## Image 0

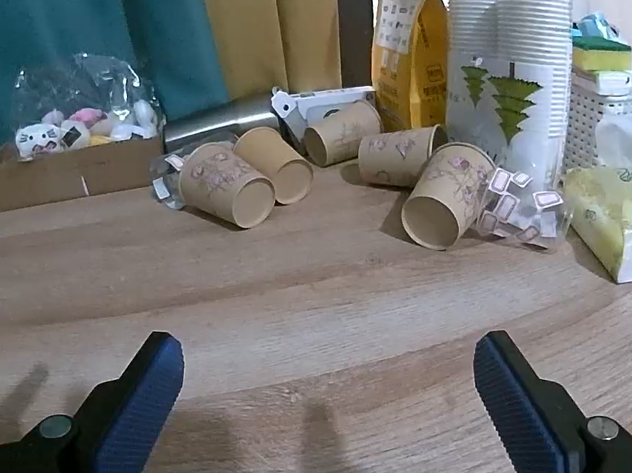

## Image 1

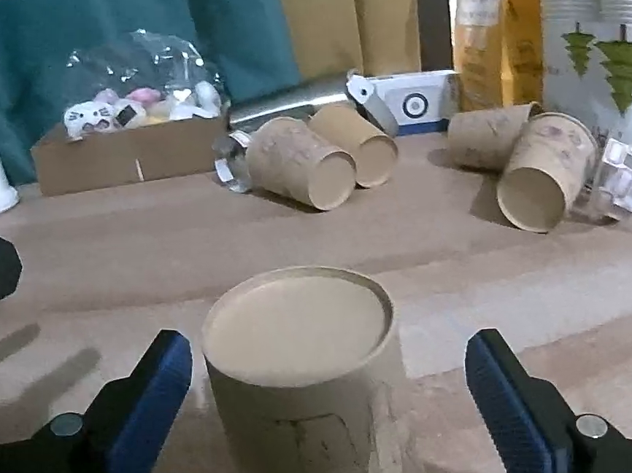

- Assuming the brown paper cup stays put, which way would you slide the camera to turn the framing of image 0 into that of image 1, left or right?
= right
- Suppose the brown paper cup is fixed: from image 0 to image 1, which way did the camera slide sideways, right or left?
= right
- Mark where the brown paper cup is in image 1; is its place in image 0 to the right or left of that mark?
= right
